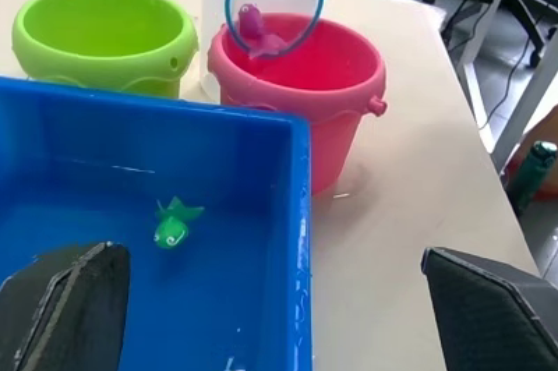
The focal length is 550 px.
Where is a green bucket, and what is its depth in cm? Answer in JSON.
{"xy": [122, 39], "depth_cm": 38.9}
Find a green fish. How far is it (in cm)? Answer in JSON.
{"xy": [170, 232], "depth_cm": 31.0}
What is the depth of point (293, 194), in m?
0.26
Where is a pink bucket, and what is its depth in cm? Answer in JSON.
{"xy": [335, 53], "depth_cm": 37.6}
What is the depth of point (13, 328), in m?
0.06
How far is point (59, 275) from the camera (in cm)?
7.3
